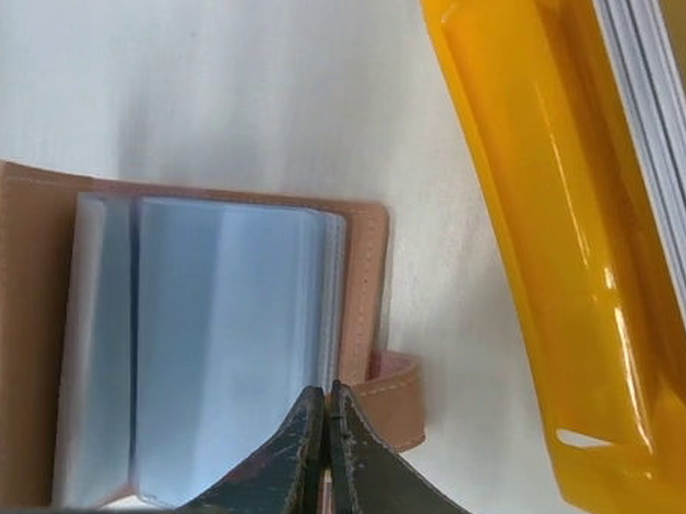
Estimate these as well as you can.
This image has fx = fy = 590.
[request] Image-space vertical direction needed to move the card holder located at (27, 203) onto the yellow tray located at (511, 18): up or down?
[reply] Up.
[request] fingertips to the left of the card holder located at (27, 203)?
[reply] Nope.
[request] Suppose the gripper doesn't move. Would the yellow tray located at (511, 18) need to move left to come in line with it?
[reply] Yep.
